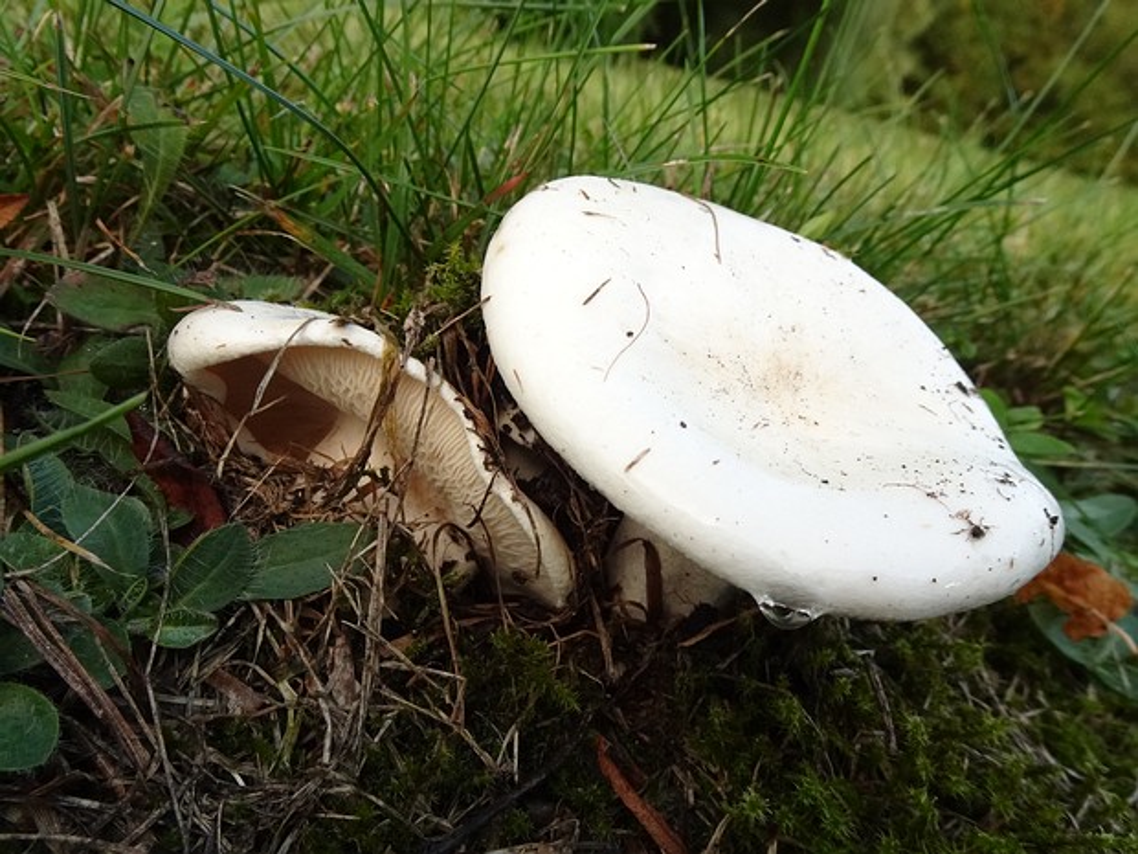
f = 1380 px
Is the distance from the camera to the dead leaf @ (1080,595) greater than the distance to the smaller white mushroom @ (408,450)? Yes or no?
yes
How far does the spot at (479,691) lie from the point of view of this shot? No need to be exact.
around 239 mm
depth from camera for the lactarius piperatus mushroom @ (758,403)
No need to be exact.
around 236 mm
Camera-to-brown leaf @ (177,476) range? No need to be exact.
around 241 mm
